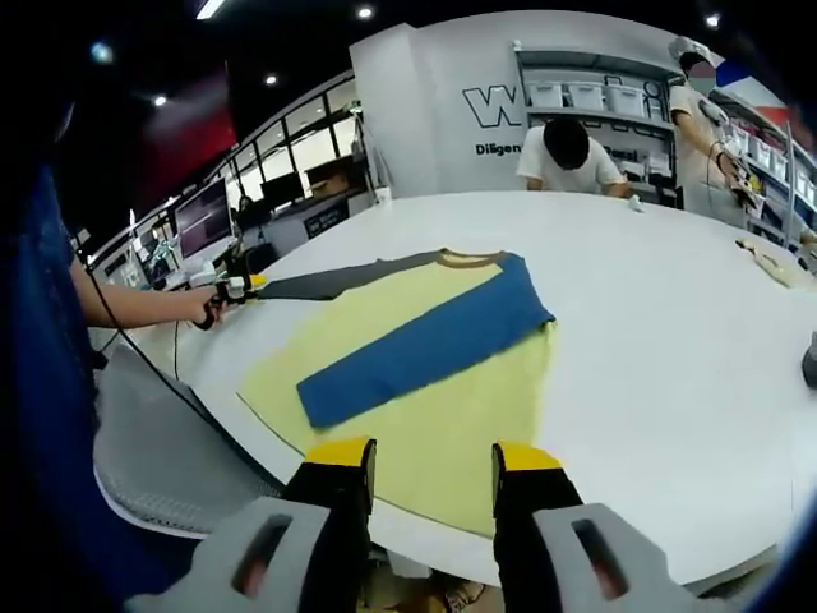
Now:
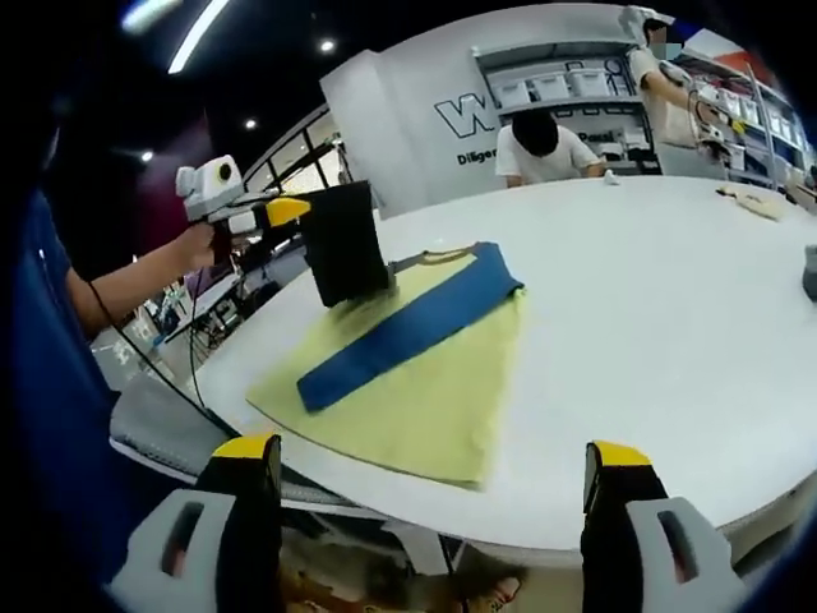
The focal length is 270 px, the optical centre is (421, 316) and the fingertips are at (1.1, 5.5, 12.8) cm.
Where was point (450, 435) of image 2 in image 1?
[475, 482]
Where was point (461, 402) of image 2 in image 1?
[487, 446]
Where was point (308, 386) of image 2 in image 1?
[311, 393]
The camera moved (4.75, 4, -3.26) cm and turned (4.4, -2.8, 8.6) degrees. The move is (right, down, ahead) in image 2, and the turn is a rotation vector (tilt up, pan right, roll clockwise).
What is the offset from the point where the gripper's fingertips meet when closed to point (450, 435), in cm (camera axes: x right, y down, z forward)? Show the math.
Match in image 1: (475, 482)
Lens distortion: too large to triangulate
Estimated depth: about 19.9 cm
Right of the camera: about 2.2 cm
Down from the camera: about 9.4 cm
Offset = (right, down, depth) - fingertips = (2.2, 9.4, 19.9) - (1.1, 5.5, 12.8) = (1.1, 3.9, 7.1) cm
Is that point where the fingertips would close? no
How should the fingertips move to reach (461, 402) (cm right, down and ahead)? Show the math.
Match in image 1: (487, 446)
Lens distortion: too large to triangulate
Estimated depth: about 22.4 cm
Right of the camera: about 3.4 cm
Down from the camera: about 7.5 cm
Offset = (right, down, depth) - fingertips = (3.4, 7.5, 22.4) - (1.1, 5.5, 12.8) = (2.3, 2.0, 9.6) cm
Is that point where the fingertips would close? no
